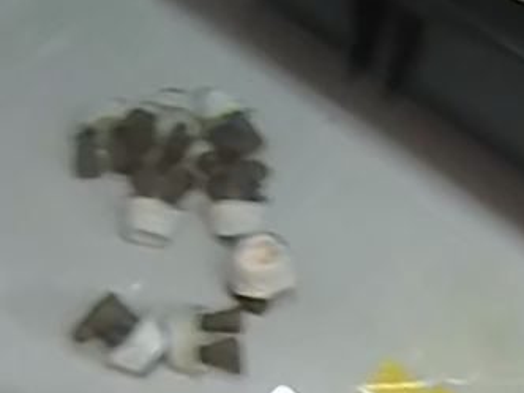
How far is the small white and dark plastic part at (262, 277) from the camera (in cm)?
32.7
